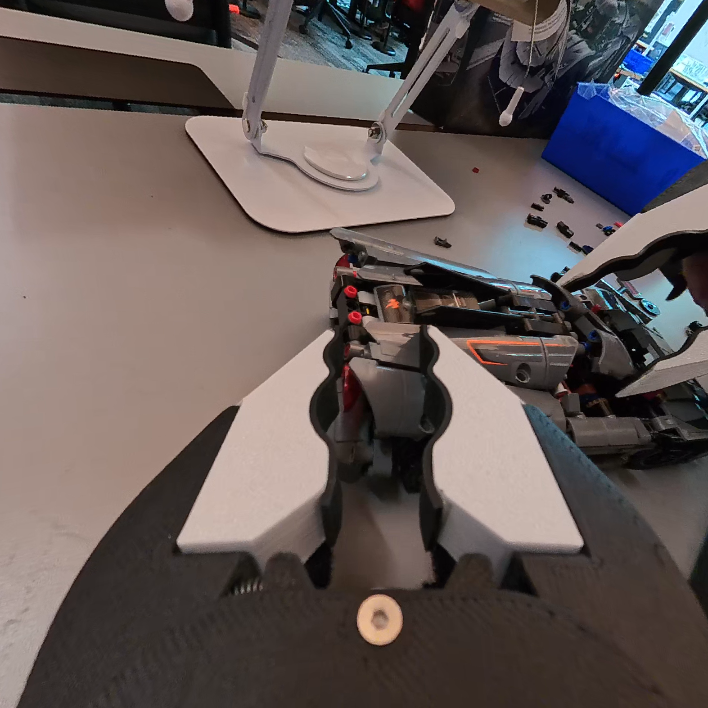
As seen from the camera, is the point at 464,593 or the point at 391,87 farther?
the point at 391,87

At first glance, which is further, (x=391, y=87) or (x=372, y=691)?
(x=391, y=87)

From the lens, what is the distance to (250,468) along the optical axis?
0.252 ft

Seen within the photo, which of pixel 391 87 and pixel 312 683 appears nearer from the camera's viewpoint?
pixel 312 683

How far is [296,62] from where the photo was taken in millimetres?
523

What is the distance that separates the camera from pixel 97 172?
266mm

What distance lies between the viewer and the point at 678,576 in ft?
0.170

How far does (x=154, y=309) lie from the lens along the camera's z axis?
208mm

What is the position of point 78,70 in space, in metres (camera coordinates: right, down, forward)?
(-0.232, -0.242, 0.343)

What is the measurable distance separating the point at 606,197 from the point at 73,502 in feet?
2.396

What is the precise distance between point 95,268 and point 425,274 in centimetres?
18.1

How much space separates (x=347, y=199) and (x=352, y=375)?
0.796 feet

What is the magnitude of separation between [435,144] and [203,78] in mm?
279

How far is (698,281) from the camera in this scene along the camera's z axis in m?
0.219

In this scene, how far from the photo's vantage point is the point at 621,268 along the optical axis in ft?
0.674

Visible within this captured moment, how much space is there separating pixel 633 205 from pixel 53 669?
738 mm

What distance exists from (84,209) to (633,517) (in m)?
0.303

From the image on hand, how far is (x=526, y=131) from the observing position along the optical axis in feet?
2.091

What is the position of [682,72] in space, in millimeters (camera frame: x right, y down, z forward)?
(3856, -3270, 4039)

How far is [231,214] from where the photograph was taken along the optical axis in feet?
0.911

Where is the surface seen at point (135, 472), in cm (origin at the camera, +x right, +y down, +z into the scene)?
(-8.8, 4.9, 15.5)
